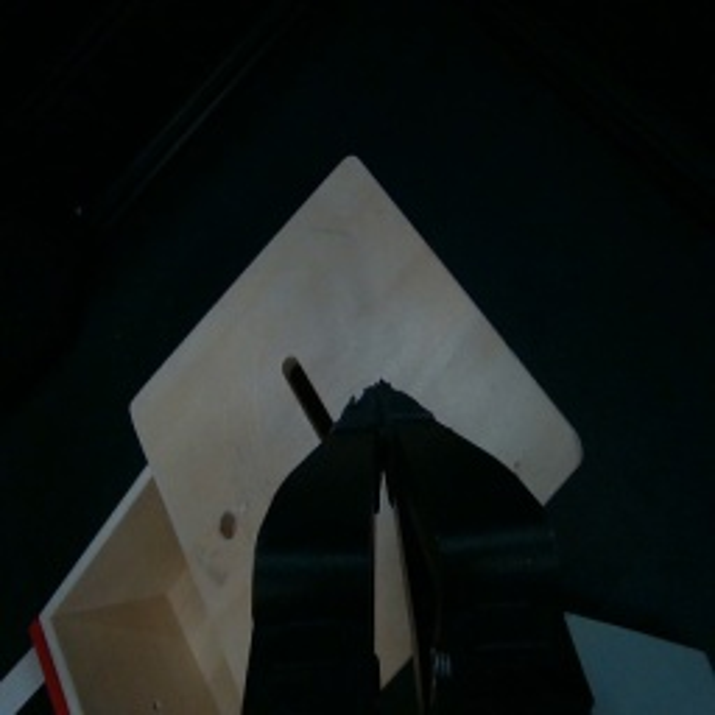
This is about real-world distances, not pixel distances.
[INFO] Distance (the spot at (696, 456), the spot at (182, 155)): 366 mm
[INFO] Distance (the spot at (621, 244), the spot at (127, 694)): 317 mm
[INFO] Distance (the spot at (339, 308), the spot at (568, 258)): 144 mm
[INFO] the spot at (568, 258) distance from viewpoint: 248 mm
